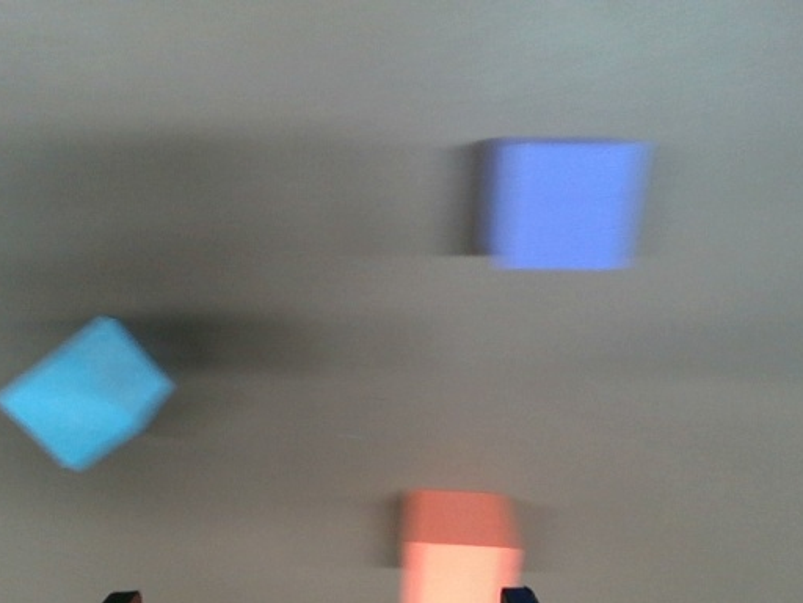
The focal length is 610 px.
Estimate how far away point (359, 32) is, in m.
0.32
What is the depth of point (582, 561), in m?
0.46
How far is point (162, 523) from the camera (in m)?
0.47
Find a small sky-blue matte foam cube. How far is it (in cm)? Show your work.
Pixel: (96, 391)
Opposite edges: (33, 439), (143, 353)
Span in pixels = sqrt((143 - 33)^2 + (439 - 353)^2) = 140 px
Real span ≈ 8.1 cm
Depth = focal length * real span / span in pixels = 610 * 8.1 / 140 = 35.3 cm
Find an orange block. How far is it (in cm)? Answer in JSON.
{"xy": [461, 553], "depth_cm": 39.0}
